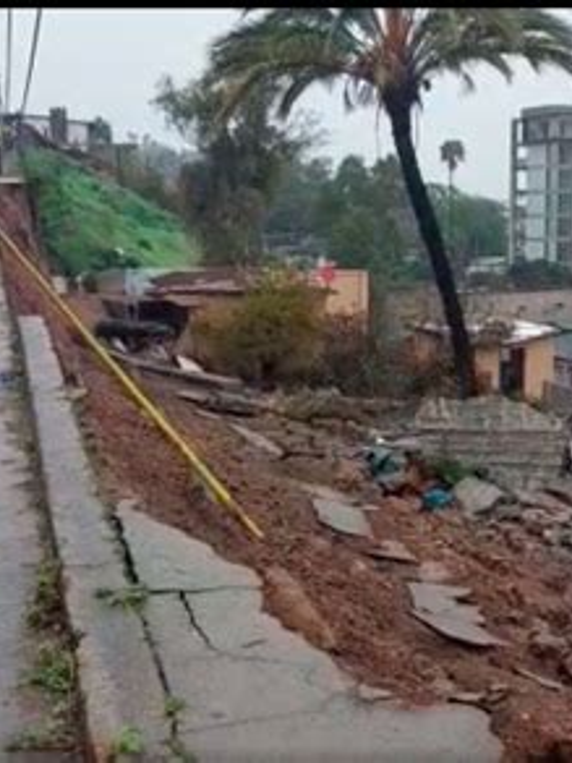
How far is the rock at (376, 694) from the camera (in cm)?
381.2
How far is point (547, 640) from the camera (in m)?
5.137
